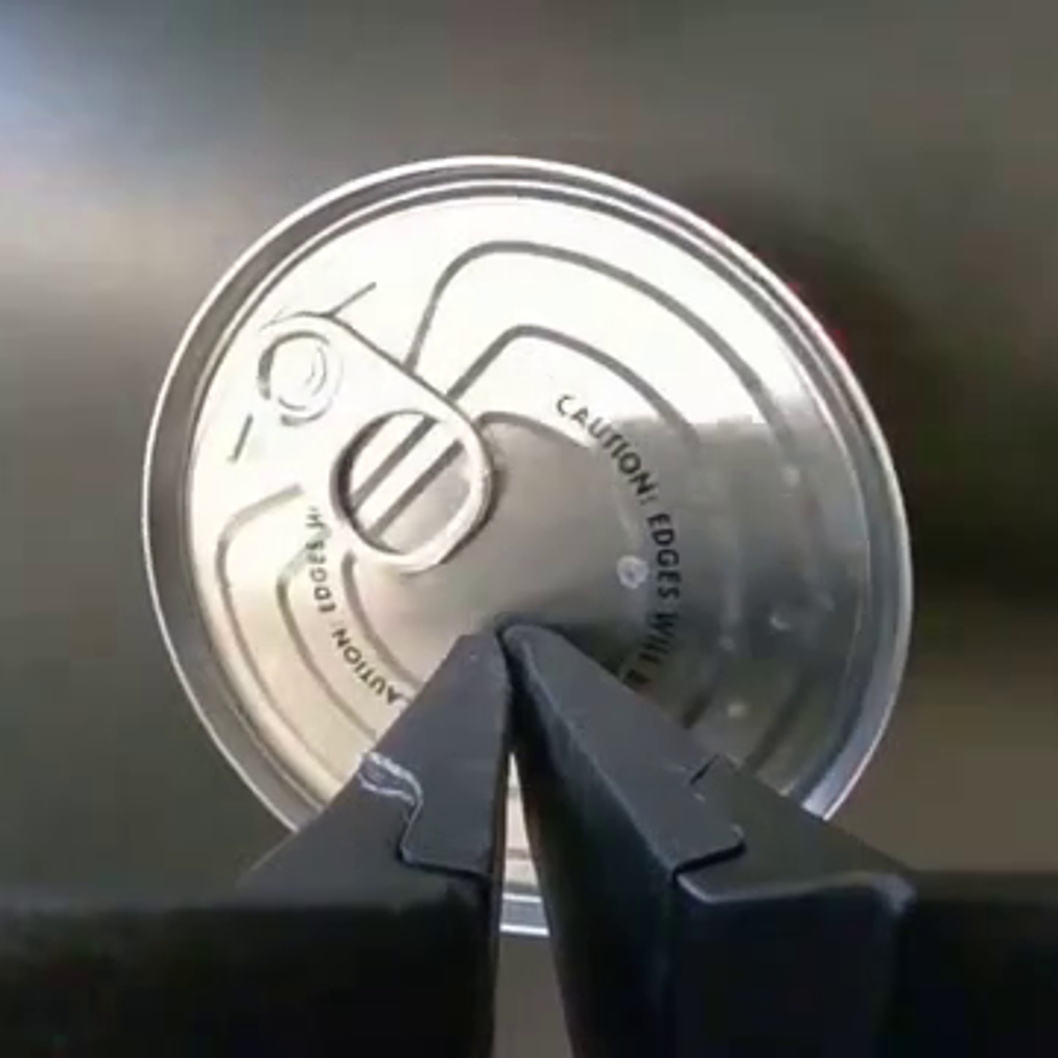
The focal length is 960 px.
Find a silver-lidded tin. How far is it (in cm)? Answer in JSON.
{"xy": [515, 415], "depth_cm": 9.9}
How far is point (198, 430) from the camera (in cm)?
10.9
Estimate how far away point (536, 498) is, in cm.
10.0
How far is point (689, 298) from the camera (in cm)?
9.3
